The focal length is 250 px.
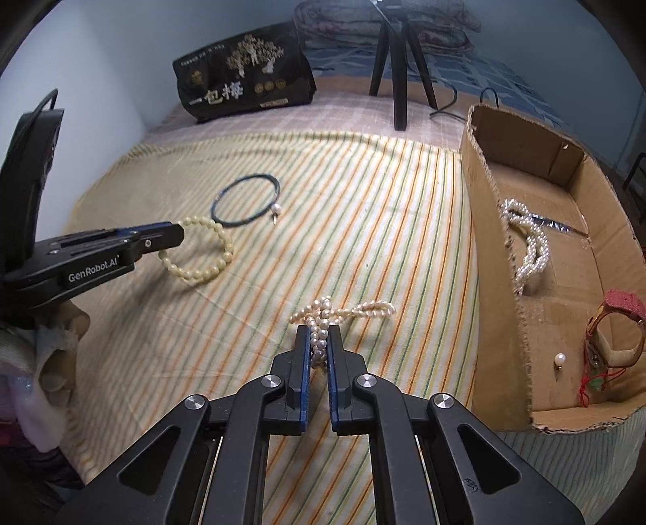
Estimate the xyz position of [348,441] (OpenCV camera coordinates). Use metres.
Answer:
(0.017, 0.095, 0.112)

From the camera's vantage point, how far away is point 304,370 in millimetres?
87

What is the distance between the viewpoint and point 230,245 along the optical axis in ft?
0.628

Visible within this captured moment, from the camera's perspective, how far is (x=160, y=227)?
159mm

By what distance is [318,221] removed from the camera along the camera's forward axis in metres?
0.193

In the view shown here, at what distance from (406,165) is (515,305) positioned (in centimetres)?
17.8

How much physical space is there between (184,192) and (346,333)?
0.239m

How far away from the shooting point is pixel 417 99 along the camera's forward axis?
1.014 feet

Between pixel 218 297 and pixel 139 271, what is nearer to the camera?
pixel 218 297

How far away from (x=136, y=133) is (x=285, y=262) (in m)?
0.544

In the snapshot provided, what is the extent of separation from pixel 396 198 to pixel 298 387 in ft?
0.553

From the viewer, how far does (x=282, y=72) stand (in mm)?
287

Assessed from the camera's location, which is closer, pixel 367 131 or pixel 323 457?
pixel 323 457

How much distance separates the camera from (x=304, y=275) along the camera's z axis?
16.8cm

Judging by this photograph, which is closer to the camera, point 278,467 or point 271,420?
point 271,420

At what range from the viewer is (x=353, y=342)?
14.0 cm

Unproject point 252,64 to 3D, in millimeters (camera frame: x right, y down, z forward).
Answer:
(-102, -318, 279)

